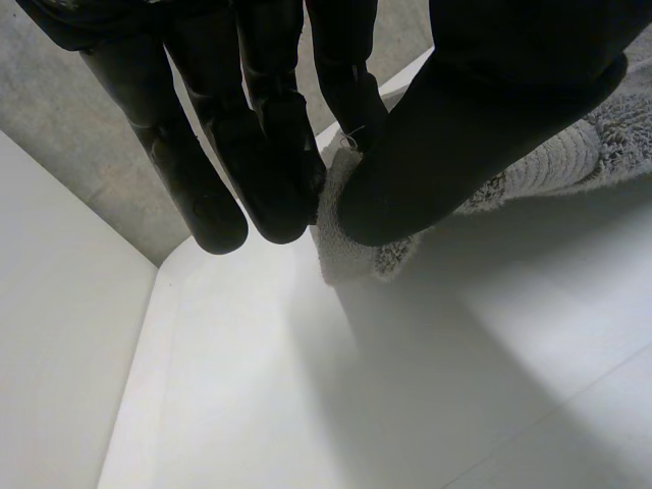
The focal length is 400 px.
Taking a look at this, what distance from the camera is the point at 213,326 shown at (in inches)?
14.86

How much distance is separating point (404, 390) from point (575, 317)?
8.4cm

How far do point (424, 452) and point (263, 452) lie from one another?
0.10m

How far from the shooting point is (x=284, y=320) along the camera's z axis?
31.0 cm

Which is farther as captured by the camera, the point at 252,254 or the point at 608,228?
the point at 252,254

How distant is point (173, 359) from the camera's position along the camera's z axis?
381 millimetres

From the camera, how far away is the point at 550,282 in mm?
191

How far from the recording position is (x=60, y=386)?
34.1cm

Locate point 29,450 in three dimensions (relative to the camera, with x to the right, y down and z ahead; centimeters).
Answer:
(-21.4, 14.6, 28.6)

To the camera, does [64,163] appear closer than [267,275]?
No

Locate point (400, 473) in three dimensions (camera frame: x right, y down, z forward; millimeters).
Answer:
(32, 97, 171)

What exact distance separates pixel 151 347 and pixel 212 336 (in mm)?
113

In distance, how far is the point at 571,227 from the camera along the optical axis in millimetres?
206

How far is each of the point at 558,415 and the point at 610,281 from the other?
0.214 feet

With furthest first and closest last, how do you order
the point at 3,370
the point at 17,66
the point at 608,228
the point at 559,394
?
the point at 17,66, the point at 3,370, the point at 608,228, the point at 559,394

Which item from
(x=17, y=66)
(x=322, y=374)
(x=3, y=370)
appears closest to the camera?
(x=322, y=374)

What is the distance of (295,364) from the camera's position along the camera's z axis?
10.45 inches

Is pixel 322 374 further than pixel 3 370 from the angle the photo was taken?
No

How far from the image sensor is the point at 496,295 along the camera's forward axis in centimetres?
20.5

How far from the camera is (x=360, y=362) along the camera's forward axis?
0.23 metres

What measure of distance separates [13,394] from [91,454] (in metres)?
0.08

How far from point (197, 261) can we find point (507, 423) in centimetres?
45.6

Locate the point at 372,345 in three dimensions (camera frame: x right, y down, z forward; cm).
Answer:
(2.6, 5.7, 23.4)
